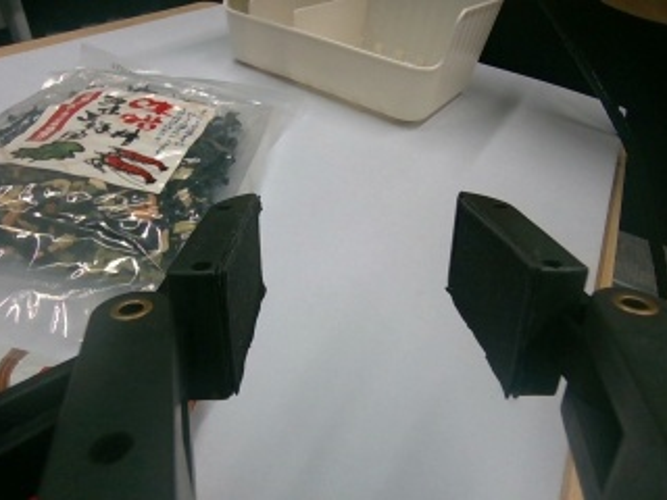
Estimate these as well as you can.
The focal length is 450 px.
In terms of distance to the camera, which is greater: pixel x=171, y=396 or pixel x=401, y=269?
a: pixel x=171, y=396
b: pixel x=401, y=269
-> b: pixel x=401, y=269
Which one is less deep in the scene, pixel x=649, y=332 or pixel x=465, y=76?
a: pixel x=465, y=76
b: pixel x=649, y=332
-> b: pixel x=649, y=332
Distance from pixel x=649, y=332 to pixel x=399, y=426?
a: 5.9 cm
b: 13.3 cm
c: 8.9 cm
-> b: 13.3 cm
How much further from the lens than pixel x=399, y=426 is pixel x=601, y=167?
a: 19.5 cm
b: 12.4 cm
-> a: 19.5 cm
